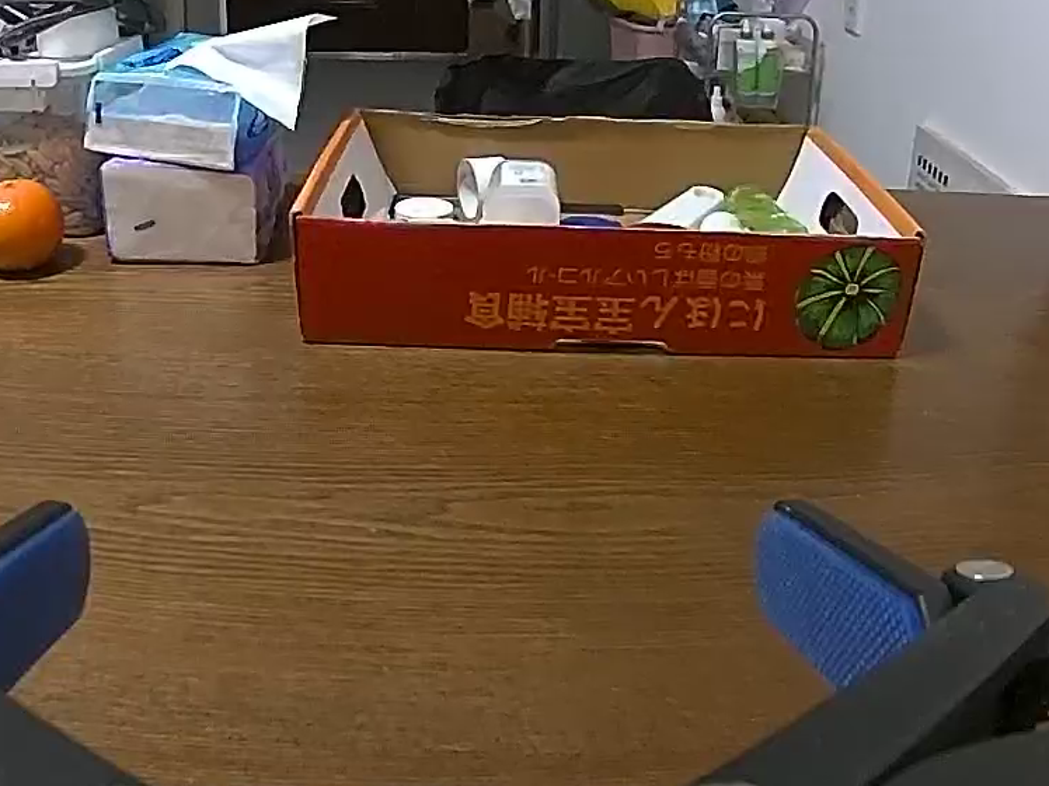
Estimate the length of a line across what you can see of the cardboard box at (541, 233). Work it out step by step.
Real span: about 33.1 cm
Endpoints: (292, 225), (921, 246)
Span in pixels = sqrt((921 - 292)^2 + (246 - 225)^2) = 629 px
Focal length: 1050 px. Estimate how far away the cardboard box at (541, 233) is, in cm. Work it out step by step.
Distance = focal length * real span / span in pixels = 1050 * 33.1 / 629 = 55.3 cm
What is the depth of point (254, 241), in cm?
65.9
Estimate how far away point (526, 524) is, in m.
0.413
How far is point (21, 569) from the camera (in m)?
0.113
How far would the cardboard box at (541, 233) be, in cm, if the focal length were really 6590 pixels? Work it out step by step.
Distance = focal length * real span / span in pixels = 6590 * 33.1 / 629 = 346.8 cm
